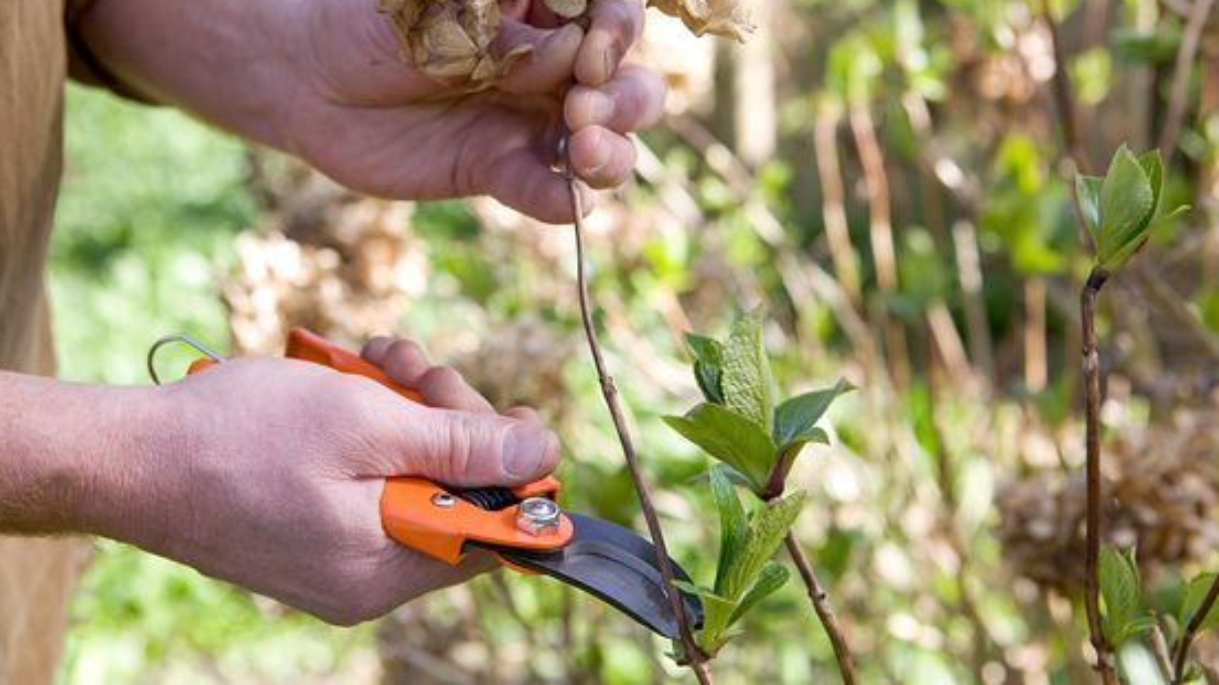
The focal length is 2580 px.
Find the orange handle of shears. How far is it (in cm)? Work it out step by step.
Position in the image: (422, 496)
Edges: (289, 351), (549, 549)
Size in pixels = √((549 − 289)² + (549 − 351)²) = 327 px
Actual size ≈ 10.3 cm
Distance = focal length × actual size ÷ size in pixels = 2580 × 10.3 ÷ 327 = 81.3 cm
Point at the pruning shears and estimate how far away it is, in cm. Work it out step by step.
Position in the image: (501, 514)
Edges: (166, 338), (699, 624)
Size in pixels = √((699 − 166)² + (624 − 338)²) = 605 px
Actual size ≈ 19.2 cm
Distance = focal length × actual size ÷ size in pixels = 2580 × 19.2 ÷ 605 = 81.9 cm
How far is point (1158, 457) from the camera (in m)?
1.077
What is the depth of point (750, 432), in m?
0.756
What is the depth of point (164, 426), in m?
0.823
